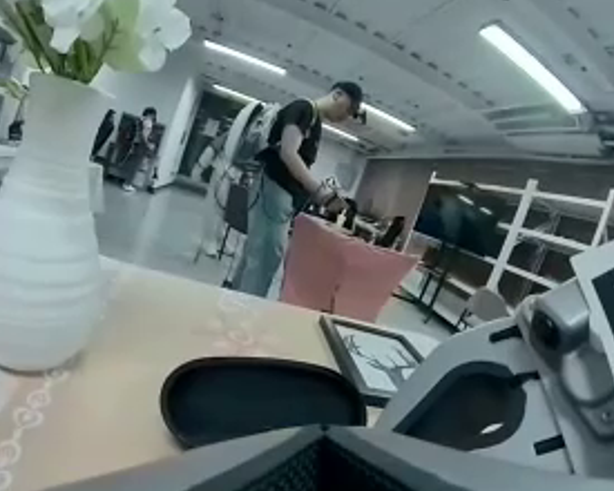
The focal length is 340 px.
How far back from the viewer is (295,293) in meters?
1.785

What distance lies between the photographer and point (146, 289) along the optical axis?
42.1 centimetres

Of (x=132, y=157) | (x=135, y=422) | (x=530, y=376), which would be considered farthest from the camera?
(x=132, y=157)

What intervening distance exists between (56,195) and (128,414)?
16.0cm

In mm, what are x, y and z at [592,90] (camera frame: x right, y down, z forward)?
(2732, -1545, 2497)

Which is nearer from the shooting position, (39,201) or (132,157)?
(39,201)

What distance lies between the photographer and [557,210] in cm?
347.1

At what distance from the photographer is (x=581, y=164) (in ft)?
11.035

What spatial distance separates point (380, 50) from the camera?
11.738 feet

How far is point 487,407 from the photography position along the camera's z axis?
166mm

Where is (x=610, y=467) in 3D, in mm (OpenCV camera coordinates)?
(123, 90, 91)

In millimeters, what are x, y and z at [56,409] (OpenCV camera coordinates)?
(-173, 110, 187)

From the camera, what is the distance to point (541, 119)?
10.964ft

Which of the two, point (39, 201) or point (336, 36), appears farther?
point (336, 36)

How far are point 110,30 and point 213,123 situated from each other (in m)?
5.847

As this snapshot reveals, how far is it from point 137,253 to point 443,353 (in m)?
3.247

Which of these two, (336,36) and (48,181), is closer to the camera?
(48,181)

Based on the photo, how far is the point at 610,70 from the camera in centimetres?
201.7

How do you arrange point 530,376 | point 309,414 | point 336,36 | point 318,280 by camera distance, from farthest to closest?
point 336,36
point 318,280
point 309,414
point 530,376

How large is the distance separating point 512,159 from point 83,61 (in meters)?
5.383

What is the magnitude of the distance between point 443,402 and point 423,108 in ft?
17.947

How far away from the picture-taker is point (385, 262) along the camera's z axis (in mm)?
1631

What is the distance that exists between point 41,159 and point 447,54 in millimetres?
4148
